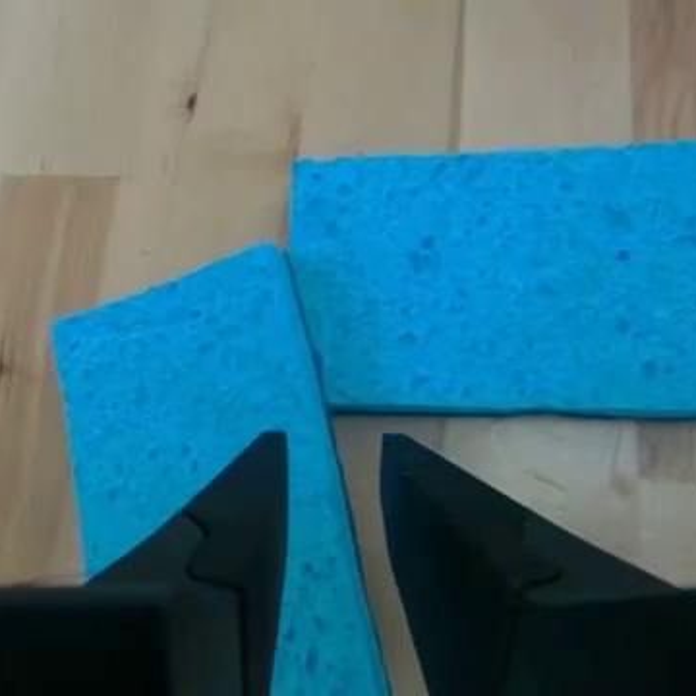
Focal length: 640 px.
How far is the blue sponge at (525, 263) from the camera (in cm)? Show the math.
Real size ~ 6.2 cm
Edges: (520, 151), (532, 410)
Size in the image = sqrt((532 - 520)**2 + (410 - 151)**2) = 259 px
Distance from the camera = focal length * real size / size in the image = 640 * 6.2 / 259 = 15.3 cm
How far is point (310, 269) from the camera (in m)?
0.154
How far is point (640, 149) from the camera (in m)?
0.146
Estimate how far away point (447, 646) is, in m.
0.077
